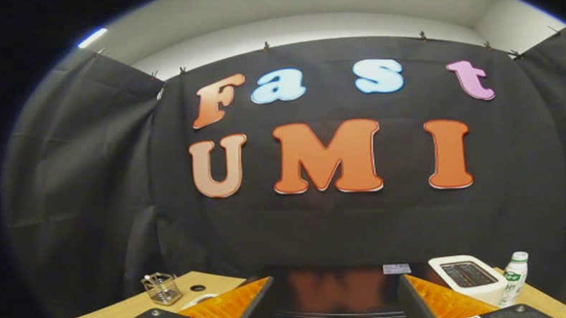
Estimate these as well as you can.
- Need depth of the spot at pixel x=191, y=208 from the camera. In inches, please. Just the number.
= 39.5
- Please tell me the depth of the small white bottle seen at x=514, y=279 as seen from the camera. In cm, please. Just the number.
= 20.7
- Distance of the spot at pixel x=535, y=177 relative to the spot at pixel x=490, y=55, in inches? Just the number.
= 26.5
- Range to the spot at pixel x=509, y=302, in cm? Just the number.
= 19.9
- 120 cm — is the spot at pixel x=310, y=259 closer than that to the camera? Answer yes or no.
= Yes.
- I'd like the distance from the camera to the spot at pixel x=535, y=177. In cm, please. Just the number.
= 50.1
